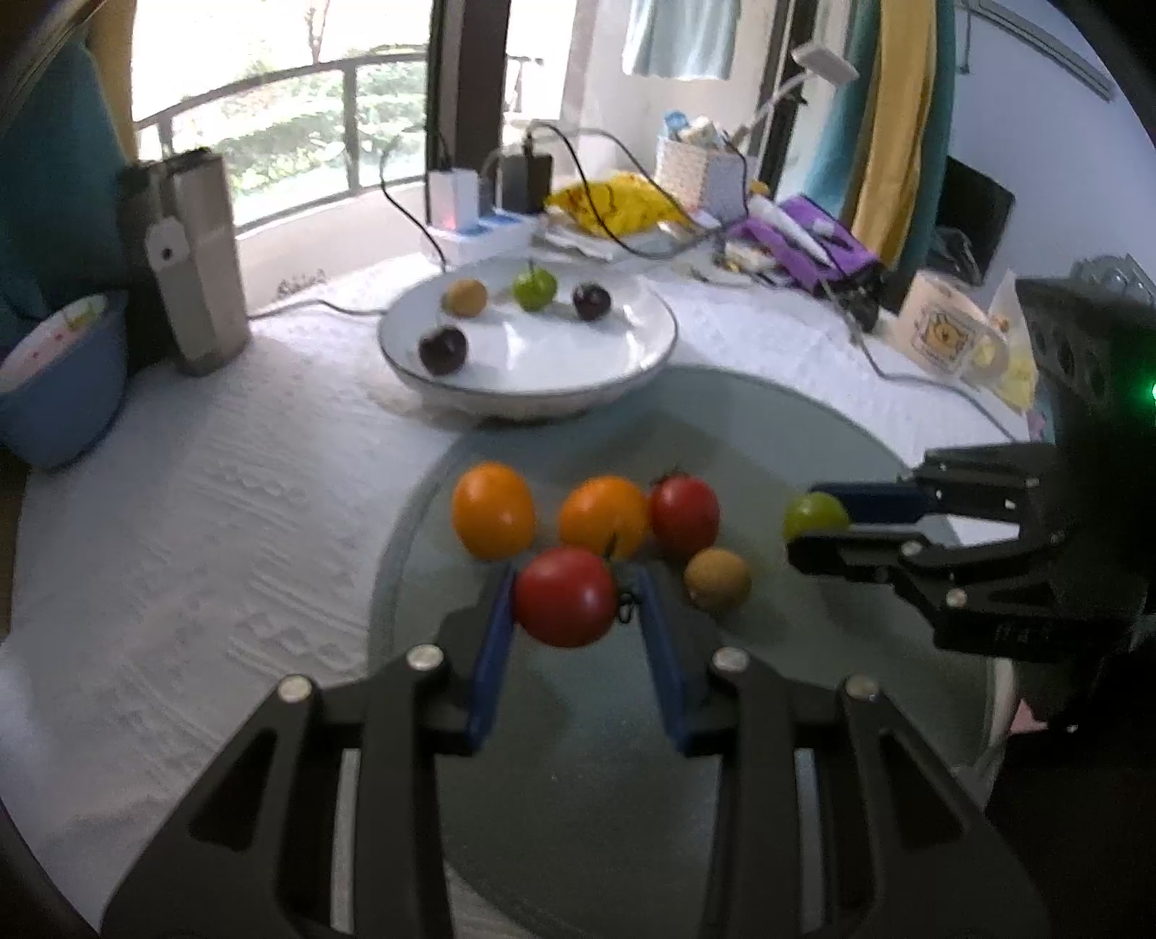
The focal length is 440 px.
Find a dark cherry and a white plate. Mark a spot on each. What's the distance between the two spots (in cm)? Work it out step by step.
Dark cherry: at (443, 350), depth: about 22.6 cm
White plate: at (548, 363), depth: about 25.4 cm
Gap across the image: about 5.5 cm
Depth gap = 25.4 - 22.6 = 2.8 cm
Total distance = sqrt(gap across the image^2 + depth gap^2) = sqrt(5.5^2 + 2.8^2) = 6.2 cm
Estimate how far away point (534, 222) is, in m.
0.397
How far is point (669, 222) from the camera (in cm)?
43.6
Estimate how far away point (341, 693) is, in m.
0.069
